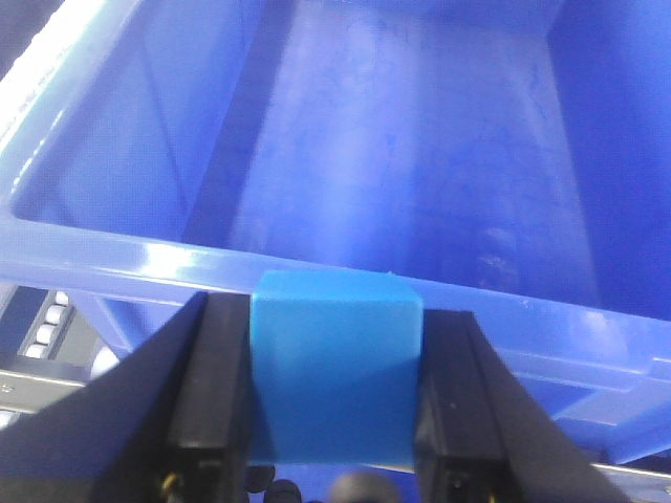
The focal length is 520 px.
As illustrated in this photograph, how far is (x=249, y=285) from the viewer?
6.85 inches

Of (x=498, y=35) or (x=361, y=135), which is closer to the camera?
(x=361, y=135)

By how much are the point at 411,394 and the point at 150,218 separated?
246 millimetres

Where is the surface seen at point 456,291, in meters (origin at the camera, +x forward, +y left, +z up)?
(0.183, -0.047, -0.023)

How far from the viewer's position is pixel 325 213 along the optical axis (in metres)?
0.402

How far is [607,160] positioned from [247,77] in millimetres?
314

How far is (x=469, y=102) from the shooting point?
497 mm

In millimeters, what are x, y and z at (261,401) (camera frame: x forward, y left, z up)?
(100, 12, -34)

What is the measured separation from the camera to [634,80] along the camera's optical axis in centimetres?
39.0

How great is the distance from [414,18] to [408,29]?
0.023 meters

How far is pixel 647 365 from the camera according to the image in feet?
0.568

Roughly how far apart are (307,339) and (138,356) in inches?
1.18

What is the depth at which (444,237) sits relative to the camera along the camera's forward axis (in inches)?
15.75

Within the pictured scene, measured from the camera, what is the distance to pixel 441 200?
0.421 meters

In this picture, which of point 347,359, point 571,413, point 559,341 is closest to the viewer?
point 347,359

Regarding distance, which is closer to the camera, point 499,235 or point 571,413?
point 571,413

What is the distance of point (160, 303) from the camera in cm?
18.1

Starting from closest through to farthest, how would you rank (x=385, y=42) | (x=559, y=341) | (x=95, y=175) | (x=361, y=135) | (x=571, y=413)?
(x=559, y=341), (x=95, y=175), (x=571, y=413), (x=361, y=135), (x=385, y=42)

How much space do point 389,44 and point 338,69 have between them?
72 millimetres

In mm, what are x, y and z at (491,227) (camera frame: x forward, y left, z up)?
(410, -133, 0)

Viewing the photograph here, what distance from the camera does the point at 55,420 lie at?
0.227ft

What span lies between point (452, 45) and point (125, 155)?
0.399 meters

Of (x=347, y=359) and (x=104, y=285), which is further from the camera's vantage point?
(x=104, y=285)
